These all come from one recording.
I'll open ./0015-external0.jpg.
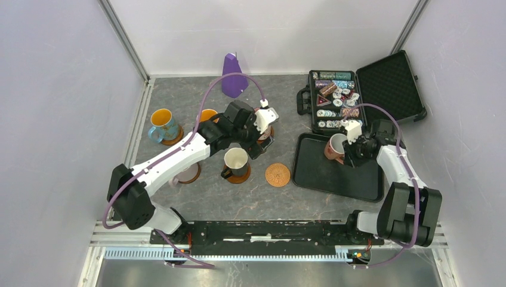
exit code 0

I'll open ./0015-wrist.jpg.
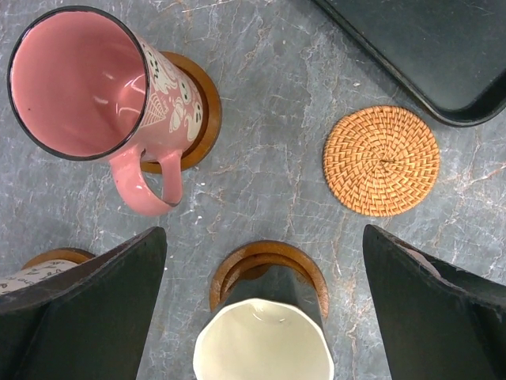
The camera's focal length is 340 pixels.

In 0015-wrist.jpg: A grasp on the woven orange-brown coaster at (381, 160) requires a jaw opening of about 10.1 cm.
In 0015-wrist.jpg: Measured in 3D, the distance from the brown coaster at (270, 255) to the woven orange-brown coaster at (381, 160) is 12.8 cm.
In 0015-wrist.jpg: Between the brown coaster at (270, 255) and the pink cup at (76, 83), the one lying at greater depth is the brown coaster.
